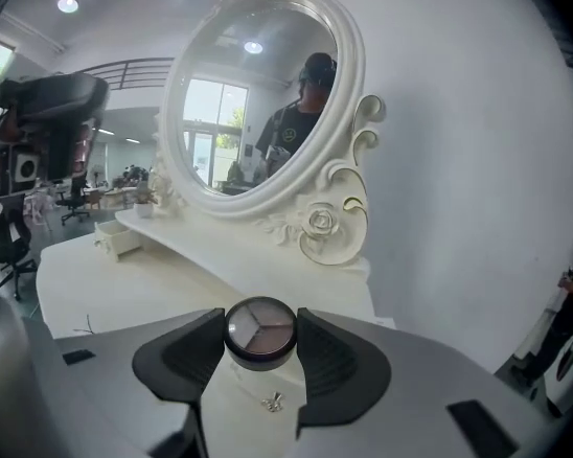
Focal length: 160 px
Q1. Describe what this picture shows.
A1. A gripper holds a small round palette of brown and pinkish sections in front of a white vanity table with an ornate mirror, which reflects a person in dark clothing and headgear, with a bright open room in the background.

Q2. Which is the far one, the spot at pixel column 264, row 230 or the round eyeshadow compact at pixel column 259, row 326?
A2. The spot at pixel column 264, row 230

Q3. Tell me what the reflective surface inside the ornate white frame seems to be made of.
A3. It seems to be made of mirrored glass.

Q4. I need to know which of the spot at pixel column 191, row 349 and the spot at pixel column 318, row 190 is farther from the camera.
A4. The spot at pixel column 318, row 190

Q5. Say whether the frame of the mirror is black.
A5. No, the mirror's frame is white.

